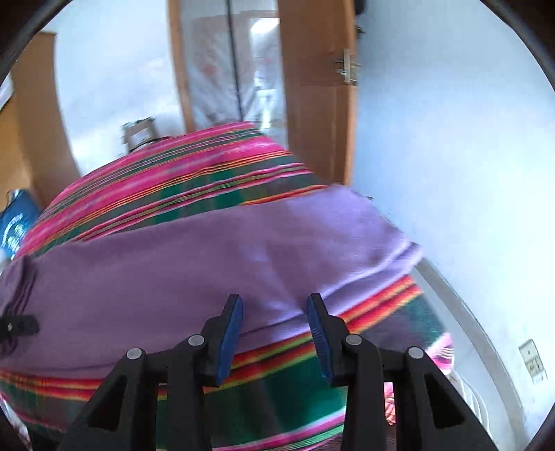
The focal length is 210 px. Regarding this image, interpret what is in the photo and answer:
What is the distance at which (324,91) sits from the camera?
1.10 metres

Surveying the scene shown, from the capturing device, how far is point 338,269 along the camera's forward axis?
0.16 m

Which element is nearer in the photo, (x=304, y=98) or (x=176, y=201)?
(x=176, y=201)

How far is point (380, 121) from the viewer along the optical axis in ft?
3.71

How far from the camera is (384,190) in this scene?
130.1cm

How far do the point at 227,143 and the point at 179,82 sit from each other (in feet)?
4.42

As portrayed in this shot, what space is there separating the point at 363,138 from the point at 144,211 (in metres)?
1.50

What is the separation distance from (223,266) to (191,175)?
272mm

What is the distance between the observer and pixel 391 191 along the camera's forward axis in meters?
1.24

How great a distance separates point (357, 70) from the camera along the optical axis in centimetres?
80.1

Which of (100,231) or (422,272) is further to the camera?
(422,272)

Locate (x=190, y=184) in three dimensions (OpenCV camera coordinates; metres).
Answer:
(-0.147, -0.103, 0.338)

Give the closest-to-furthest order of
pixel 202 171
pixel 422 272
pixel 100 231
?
pixel 100 231, pixel 202 171, pixel 422 272

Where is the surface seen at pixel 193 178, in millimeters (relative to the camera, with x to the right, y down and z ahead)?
(-149, -116, 351)

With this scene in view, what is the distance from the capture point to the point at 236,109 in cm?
179.7

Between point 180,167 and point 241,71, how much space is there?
190.1 cm

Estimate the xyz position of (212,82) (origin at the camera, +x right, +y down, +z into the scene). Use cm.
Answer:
(-59.5, -151.0, 151.6)

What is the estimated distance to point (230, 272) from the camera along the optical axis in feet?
0.54

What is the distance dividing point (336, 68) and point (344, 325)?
1.35 m

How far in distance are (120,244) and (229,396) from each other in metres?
0.20

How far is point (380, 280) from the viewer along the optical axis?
15.4 cm

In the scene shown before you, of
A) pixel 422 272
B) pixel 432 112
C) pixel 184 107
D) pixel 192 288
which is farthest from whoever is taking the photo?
pixel 184 107

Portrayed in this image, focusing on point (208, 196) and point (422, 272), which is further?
point (422, 272)
